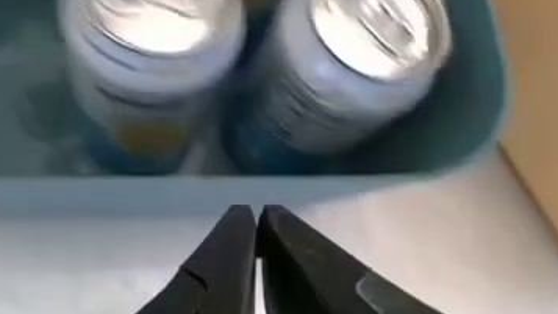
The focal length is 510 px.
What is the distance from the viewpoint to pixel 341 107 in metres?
0.186

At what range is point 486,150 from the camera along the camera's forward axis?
18.4 centimetres

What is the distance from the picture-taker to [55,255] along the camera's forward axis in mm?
246

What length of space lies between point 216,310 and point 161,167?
0.639 feet

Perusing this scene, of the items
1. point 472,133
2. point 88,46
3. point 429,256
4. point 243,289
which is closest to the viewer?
point 243,289

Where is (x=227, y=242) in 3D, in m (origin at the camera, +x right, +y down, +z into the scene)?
(-0.009, 0.015, 0.086)

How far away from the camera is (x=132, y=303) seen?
9.83 inches

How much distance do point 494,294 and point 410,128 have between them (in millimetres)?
134

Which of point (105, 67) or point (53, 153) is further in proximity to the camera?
point (53, 153)

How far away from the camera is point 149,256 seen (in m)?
0.260

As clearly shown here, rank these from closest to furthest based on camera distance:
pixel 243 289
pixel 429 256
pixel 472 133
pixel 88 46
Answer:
pixel 243 289 → pixel 88 46 → pixel 472 133 → pixel 429 256

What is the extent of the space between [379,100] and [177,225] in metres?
0.137

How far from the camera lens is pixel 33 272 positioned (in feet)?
0.788

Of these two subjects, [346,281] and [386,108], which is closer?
[346,281]

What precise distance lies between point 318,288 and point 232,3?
0.424 feet

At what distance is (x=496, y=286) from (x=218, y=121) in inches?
7.46

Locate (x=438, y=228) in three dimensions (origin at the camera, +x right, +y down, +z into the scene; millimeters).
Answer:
(93, 43, 317)

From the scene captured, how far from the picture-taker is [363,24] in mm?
184

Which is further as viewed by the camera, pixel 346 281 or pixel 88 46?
pixel 88 46

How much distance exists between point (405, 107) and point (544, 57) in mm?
139

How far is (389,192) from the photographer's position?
317mm

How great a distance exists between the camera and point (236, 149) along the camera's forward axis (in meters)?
0.268

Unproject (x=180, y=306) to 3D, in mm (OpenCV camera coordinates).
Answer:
(-13, 19, 64)
